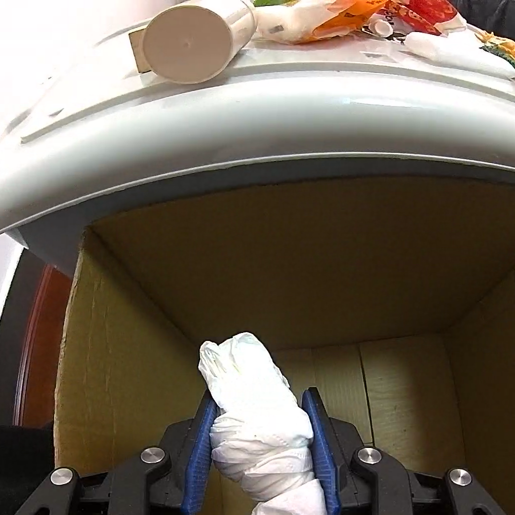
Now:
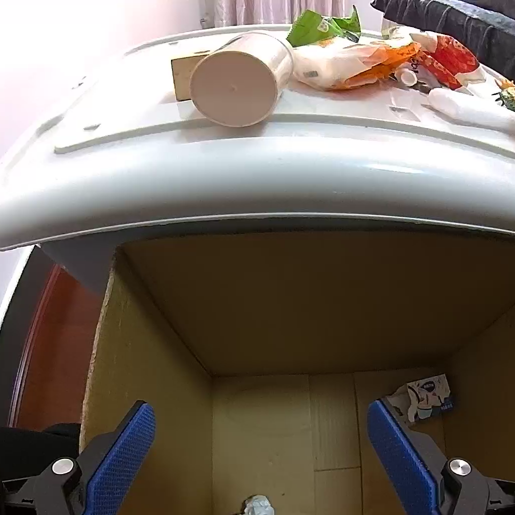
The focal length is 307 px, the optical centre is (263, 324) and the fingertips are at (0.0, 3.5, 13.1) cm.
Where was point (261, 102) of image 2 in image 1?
[218, 53]
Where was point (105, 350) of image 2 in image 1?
[78, 333]
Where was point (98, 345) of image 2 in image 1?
[69, 328]
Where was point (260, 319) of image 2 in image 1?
[249, 291]
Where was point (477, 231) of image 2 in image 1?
[470, 169]
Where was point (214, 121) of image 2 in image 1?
[173, 82]
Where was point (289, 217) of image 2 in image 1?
[258, 167]
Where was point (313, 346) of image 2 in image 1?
[312, 318]
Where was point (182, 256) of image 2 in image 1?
[154, 226]
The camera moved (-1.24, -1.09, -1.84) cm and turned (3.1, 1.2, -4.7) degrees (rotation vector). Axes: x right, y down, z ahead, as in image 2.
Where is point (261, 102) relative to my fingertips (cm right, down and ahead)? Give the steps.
In image 1: (218, 53)
Lens distortion: too large to triangulate
Estimated depth ≈ 12.5 cm
Right of the camera ≈ -0.1 cm
Down from the camera ≈ -11.2 cm
From the fingertips = (right, down, depth) - fingertips = (-0.1, -11.2, 12.5) - (0.0, 3.5, 13.1) = (-0.1, -14.7, -0.6) cm
Between the fingers? no
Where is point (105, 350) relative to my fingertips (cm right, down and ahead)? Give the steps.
In image 1: (78, 333)
Lens distortion: too large to triangulate
Estimated depth ≈ 15.3 cm
Right of the camera ≈ -8.7 cm
Down from the camera ≈ 1.4 cm
From the fingertips = (right, down, depth) - fingertips = (-8.7, 1.4, 15.3) - (0.0, 3.5, 13.1) = (-8.7, -2.1, 2.2) cm
Between the fingers? no
